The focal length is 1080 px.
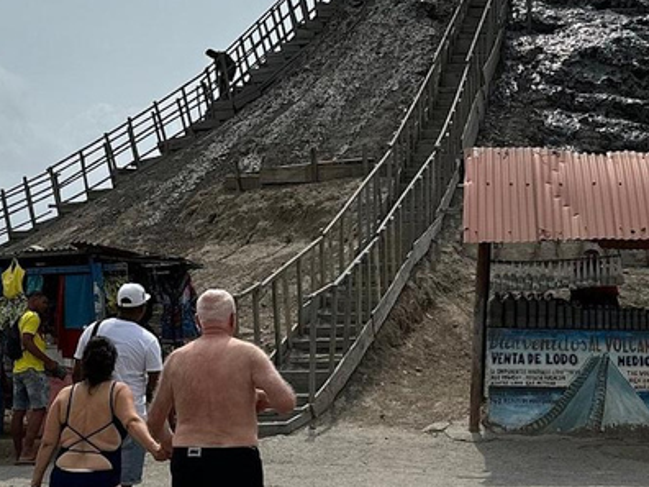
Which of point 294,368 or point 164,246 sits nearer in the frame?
point 294,368

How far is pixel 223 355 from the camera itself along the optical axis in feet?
14.5

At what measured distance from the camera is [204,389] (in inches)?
172

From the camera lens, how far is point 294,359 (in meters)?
12.6

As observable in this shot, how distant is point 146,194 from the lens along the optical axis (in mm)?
24124

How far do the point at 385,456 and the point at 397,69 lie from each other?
1624 cm

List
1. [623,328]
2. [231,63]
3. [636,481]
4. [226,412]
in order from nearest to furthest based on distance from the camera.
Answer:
[226,412], [636,481], [623,328], [231,63]

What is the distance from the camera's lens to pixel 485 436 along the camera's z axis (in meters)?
10.8

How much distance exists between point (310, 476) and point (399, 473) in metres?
0.80

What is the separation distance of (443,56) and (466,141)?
3.70 meters

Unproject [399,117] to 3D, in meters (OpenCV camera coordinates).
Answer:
(1.58, -2.66, 22.84)

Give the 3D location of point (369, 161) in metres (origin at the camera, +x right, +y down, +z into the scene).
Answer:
(0.84, -1.51, 19.96)

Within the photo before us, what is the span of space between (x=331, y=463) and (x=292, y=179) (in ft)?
35.7

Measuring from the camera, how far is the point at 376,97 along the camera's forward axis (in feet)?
79.0

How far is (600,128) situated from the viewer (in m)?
21.5

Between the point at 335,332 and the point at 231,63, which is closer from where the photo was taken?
the point at 335,332

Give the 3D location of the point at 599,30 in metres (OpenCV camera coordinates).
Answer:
(6.57, -5.09, 25.79)

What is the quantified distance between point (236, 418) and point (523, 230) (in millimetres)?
6734

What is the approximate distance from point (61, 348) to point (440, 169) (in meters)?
7.92

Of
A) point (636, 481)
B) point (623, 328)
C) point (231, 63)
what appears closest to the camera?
point (636, 481)

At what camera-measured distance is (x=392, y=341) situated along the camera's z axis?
13.5 m

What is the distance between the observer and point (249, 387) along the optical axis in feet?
14.3

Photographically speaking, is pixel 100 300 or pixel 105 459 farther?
pixel 100 300
